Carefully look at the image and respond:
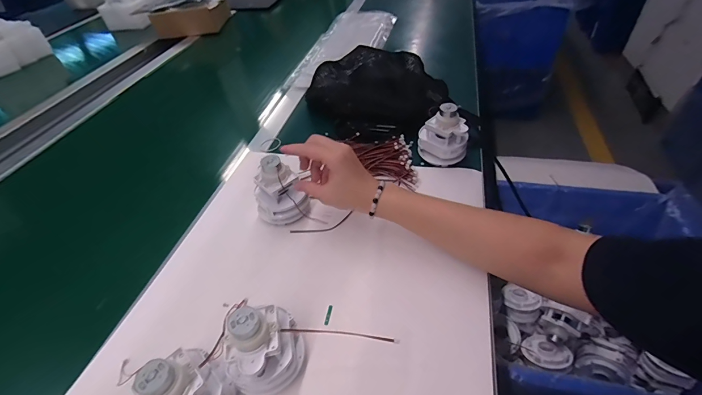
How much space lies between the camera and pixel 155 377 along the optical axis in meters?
0.24

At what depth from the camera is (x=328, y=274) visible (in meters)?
0.39

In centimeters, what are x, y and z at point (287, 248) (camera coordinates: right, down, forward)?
(-7.9, 6.3, 42.7)

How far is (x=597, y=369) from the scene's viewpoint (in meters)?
0.55

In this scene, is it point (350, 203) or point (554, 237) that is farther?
point (350, 203)

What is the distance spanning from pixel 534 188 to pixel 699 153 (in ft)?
4.08

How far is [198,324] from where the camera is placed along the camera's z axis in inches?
14.25

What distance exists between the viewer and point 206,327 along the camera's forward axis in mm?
357

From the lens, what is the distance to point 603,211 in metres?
0.70

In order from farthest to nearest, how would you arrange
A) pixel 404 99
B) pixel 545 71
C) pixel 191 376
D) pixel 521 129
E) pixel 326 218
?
pixel 521 129 → pixel 545 71 → pixel 404 99 → pixel 326 218 → pixel 191 376

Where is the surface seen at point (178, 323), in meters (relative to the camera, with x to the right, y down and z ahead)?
(-0.183, 0.134, 0.365)

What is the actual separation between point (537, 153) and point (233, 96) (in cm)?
159.2

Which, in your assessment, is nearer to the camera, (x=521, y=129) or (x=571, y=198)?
(x=571, y=198)

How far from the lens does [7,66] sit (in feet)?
3.20

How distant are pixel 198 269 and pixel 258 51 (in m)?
1.12

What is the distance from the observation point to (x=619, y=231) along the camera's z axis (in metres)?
0.69

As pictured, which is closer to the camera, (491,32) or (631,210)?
(631,210)

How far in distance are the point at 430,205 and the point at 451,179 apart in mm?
158

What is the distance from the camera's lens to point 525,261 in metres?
0.33

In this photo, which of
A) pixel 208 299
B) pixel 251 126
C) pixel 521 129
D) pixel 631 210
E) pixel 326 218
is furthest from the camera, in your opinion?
pixel 521 129

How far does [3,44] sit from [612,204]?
1590 millimetres

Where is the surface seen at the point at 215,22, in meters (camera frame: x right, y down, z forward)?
(-0.407, -0.526, 1.030)

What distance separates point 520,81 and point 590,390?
161.0 centimetres
